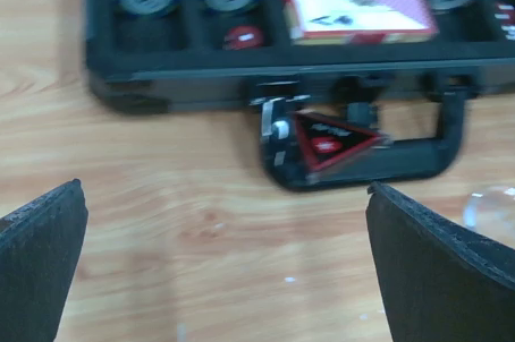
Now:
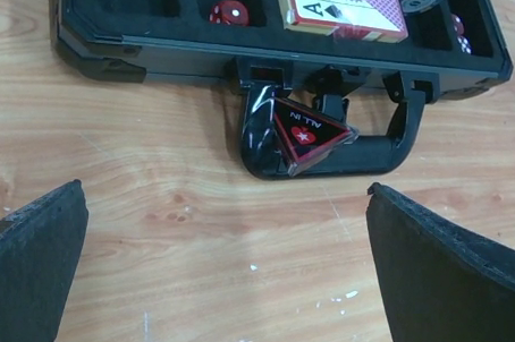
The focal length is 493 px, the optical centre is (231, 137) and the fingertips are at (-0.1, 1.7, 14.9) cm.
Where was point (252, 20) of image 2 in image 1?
[264, 42]
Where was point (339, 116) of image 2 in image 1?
[367, 122]
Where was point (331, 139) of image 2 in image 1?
[356, 145]
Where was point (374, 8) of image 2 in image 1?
[396, 10]
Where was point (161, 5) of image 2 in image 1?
[179, 40]
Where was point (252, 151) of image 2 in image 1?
[277, 165]
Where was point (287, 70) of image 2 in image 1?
[300, 84]
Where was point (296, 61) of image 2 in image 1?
[307, 74]
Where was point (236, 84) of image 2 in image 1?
[249, 103]
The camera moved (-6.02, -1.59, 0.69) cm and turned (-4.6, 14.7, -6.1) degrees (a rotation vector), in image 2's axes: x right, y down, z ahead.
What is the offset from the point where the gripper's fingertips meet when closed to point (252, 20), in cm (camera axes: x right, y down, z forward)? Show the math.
In image 1: (264, 42)
Lens distortion: small
Corrected for the turn = (264, 42) rotated by (4.6, -14.7, 6.1) degrees = (148, -4)
Shift in x = 148 - 252 = -104 px
Pixels from centre = 148 - 231 = -83 px
Depth = (focal length * move right - pixels from centre * move ahead) / shift = (493 * (-6.02) - (-83) * 0.69) / (-104) = (-2967.86 - (-57.27)) / (-104) = -2910.59 / (-104) = 28.0 cm
Right of the camera = (x - centre x) * depth / focal length = (252 - 231) * 28.0 / 493 = 1.2 cm
Down from the camera = (y - centre y) * depth / focal length = (20 - 137) * 28.0 / 493 = -6.6 cm
Offset = (right, down, depth) - fingertips = (1.2, -6.6, 28.0) - (-0.1, 1.7, 14.9) = (1.3, -8.3, 13.1) cm
If I closed now, would that point be between the fingertips? no
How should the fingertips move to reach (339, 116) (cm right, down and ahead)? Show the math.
In image 1: (367, 122)
Lens distortion: small
Corrected for the turn = (367, 122) rotated by (4.6, -14.7, 6.1) degrees = (241, 91)
Shift in x = 241 - 339 = -98 px
Pixels from centre = 241 - 231 = 10 px
Depth = (focal length * move right - pixels from centre * move ahead) / shift = (493 * (-6.02) - 10 * 0.69) / (-98) = (-2967.86 - 6.9) / (-98) = -2974.76 / (-98) = 30.4 cm
Right of the camera = (x - centre x) * depth / focal length = (339 - 231) * 30.4 / 493 = 6.7 cm
Down from the camera = (y - centre y) * depth / focal length = (116 - 137) * 30.4 / 493 = -1.3 cm
Offset = (right, down, depth) - fingertips = (6.7, -1.3, 30.4) - (-0.1, 1.7, 14.9) = (6.8, -3.0, 15.5) cm
If I closed now, would that point be between the fingertips? no
